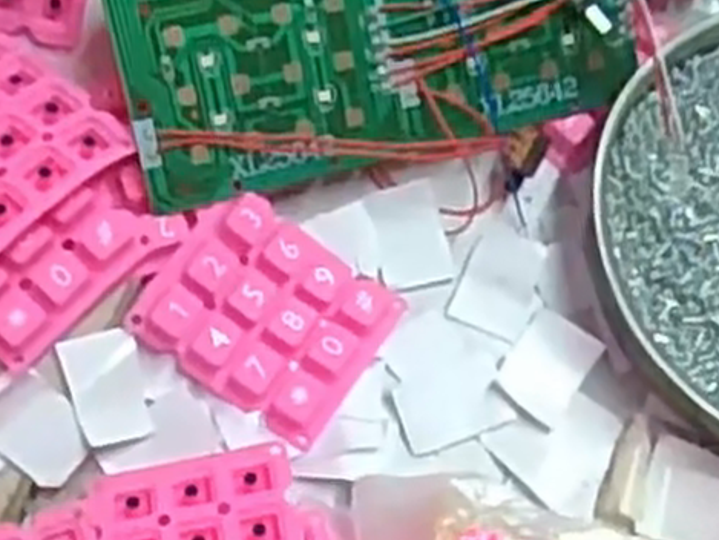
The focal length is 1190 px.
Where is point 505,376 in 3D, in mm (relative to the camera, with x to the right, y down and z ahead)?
(39, 29, 320)

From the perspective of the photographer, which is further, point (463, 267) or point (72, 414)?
point (463, 267)

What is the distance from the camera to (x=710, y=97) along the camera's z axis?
34.9 cm

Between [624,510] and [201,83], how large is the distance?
6.12 inches

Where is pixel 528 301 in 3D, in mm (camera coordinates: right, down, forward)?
(46, 9, 329)

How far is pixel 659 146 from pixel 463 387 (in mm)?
91

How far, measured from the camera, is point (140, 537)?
284 millimetres

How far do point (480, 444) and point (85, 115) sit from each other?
13.5 cm

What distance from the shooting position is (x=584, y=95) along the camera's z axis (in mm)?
343

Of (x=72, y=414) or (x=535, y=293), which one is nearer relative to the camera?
(x=72, y=414)

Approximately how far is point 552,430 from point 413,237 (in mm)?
66

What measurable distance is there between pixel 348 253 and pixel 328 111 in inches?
1.53

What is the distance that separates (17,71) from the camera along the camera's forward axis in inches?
12.19

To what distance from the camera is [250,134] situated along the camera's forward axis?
316 mm

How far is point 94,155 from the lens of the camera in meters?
0.304

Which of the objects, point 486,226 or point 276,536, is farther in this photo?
point 486,226

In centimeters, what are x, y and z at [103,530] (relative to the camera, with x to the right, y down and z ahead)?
(-6.3, 6.3, 28.5)

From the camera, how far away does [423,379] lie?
0.319 m

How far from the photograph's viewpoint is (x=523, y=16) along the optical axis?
1.098ft

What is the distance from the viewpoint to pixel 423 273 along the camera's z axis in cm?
33.2

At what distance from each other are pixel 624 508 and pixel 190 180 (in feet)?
0.466
